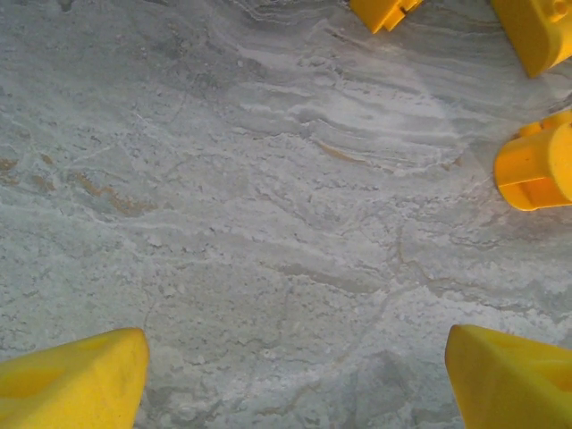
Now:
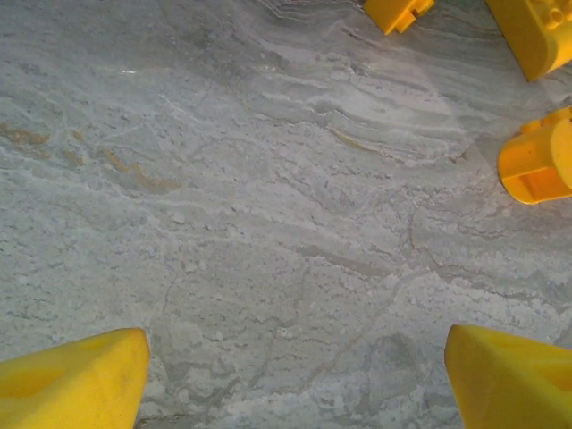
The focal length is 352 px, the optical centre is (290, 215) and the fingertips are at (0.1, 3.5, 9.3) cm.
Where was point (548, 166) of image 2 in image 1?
[546, 176]
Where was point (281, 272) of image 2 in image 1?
[264, 292]
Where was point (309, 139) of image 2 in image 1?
[291, 152]
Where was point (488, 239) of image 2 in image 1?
[482, 249]
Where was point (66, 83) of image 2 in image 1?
[32, 104]
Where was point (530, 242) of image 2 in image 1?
[527, 251]
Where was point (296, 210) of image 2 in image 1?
[278, 228]
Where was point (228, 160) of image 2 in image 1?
[205, 178]
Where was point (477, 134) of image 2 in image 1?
[472, 138]
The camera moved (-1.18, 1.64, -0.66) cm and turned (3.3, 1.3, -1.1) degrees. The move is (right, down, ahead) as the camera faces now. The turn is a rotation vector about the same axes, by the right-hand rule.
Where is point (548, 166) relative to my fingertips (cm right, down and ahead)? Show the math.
Match in image 1: (546, 176)
Lens distortion: small
Without the rotation = (546, 176) rotated by (-3.3, -1.3, 1.1) degrees = (533, 202)
Shift in y = 202 - 166 = 36 px
Pixels from centre = 202 - 215 = -13 px
Depth = (focal length · move down - pixels from centre · move ahead) / shift = (352 · 1.64 - (-13) · (-0.66)) / 36 = (577.28 - 8.58) / 36 = 568.7 / 36 = 15.8 cm
Right of the camera ≈ 11.8 cm
Down from the camera ≈ -2.2 cm
Offset = (right, down, depth) - fingertips = (11.8, -2.2, 15.8) - (0.1, 3.5, 9.3) = (11.7, -5.7, 6.5) cm
Between the fingers? no
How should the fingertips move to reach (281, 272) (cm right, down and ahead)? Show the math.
Match in image 1: (264, 292)
Lens distortion: small
Without the rotation = (264, 292) rotated by (-3.3, -1.3, 1.1) degrees = (254, 313)
Shift in y = 313 - 272 = 41 px
Pixels from centre = 313 - 215 = 98 px
Depth = (focal length · move down - pixels from centre · move ahead) / shift = (352 · 1.64 - 98 · (-0.66)) / 41 = (577.28 - (-64.68)) / 41 = 641.96 / 41 = 15.7 cm
Right of the camera = (x - centre x) · depth / focal length = (281 - 290) · 15.7 / 352 = -0.4 cm
Down from the camera = (y - centre y) · depth / focal length = (272 - 215) · 15.7 / 352 = 2.5 cm
Offset = (right, down, depth) - fingertips = (-0.4, 2.5, 15.7) - (0.1, 3.5, 9.3) = (-0.5, -1.0, 6.4) cm
Between the fingers? no
